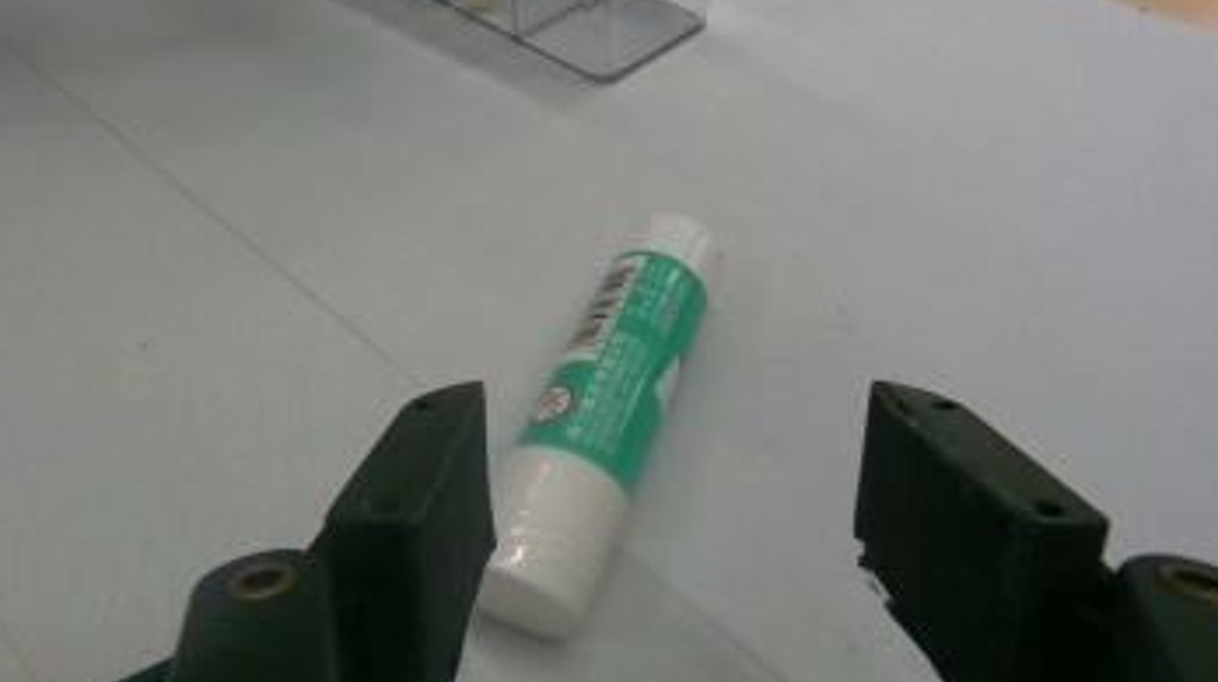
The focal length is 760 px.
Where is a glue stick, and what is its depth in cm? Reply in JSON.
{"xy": [568, 470], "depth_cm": 13.8}
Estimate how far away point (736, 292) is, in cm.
19.9
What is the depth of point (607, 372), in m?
0.15
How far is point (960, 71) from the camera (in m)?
0.26
